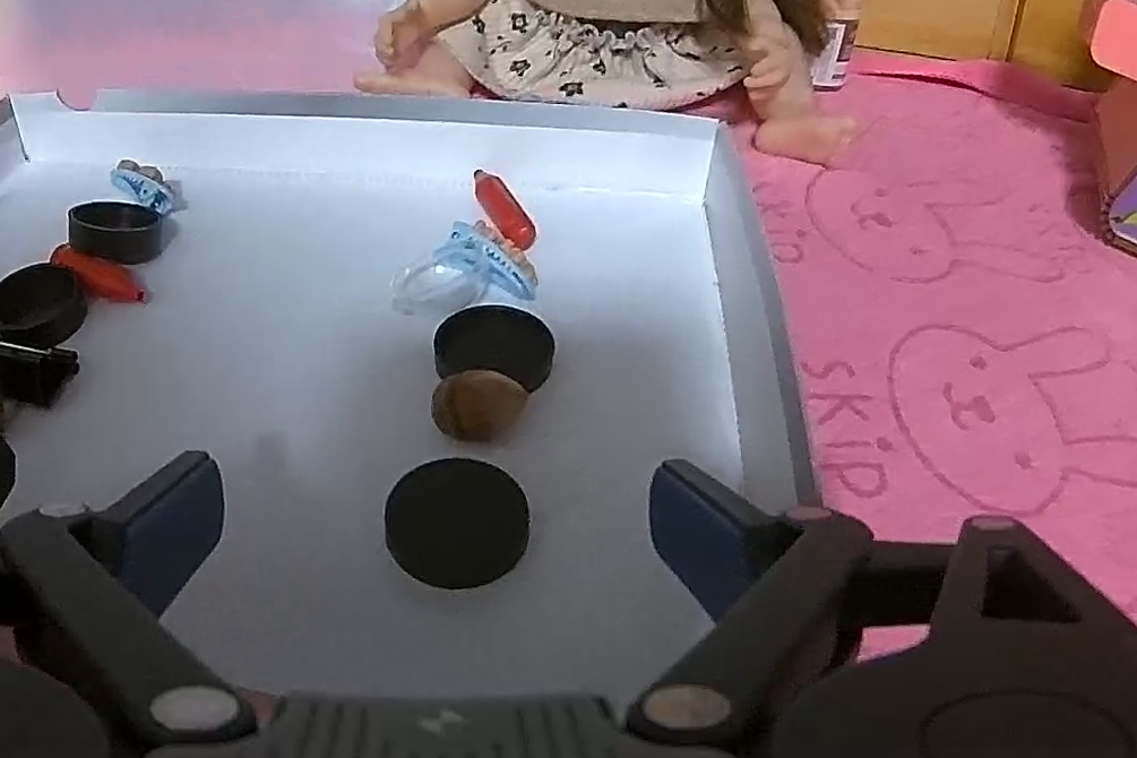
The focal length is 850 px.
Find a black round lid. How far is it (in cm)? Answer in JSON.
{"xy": [456, 515], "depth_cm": 19.0}
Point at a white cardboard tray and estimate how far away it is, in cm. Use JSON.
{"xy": [268, 352], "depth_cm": 24.4}
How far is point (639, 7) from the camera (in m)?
0.36
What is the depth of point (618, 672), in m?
0.16
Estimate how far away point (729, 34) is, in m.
0.35
